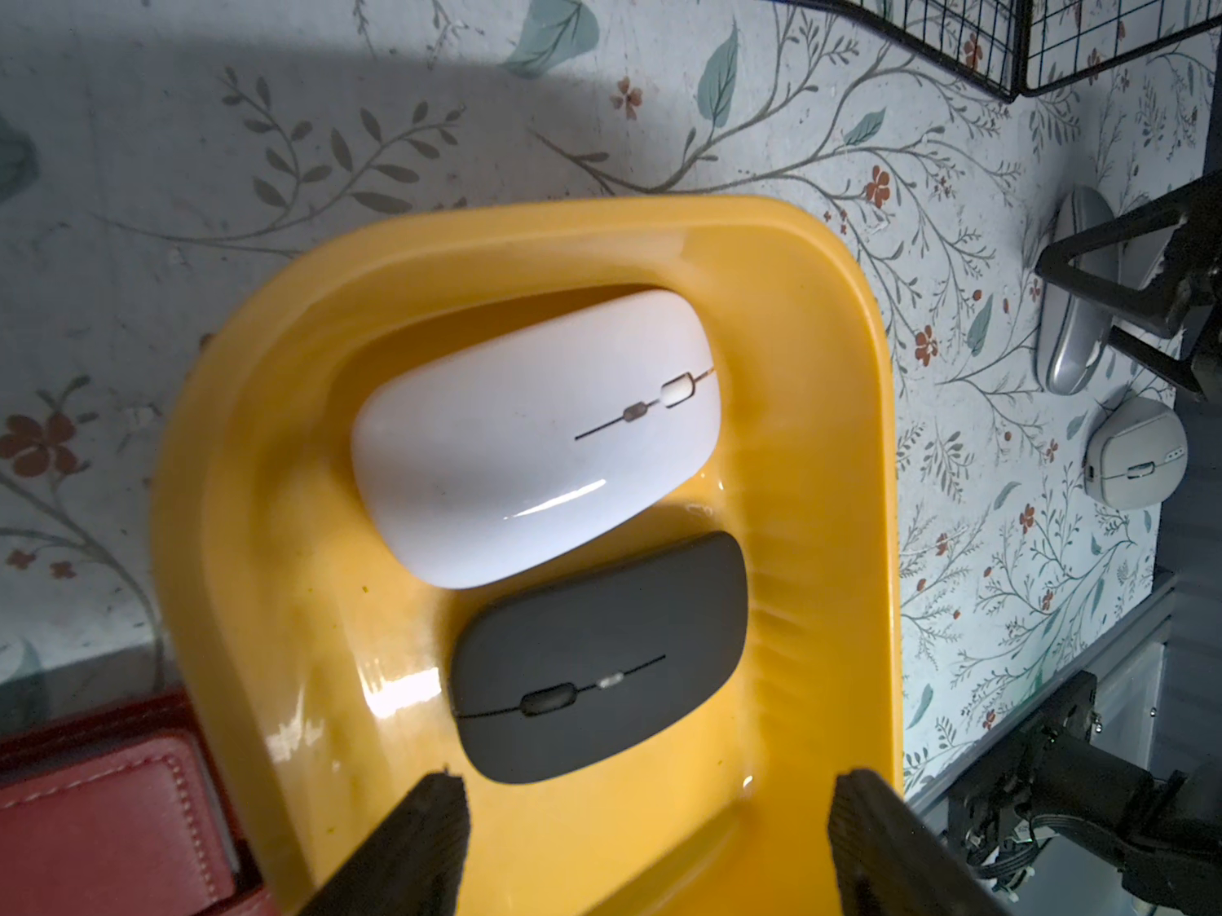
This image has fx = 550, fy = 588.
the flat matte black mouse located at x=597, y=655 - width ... 6 centimetres
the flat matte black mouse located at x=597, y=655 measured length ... 10 centimetres
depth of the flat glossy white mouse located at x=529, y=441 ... 14 centimetres
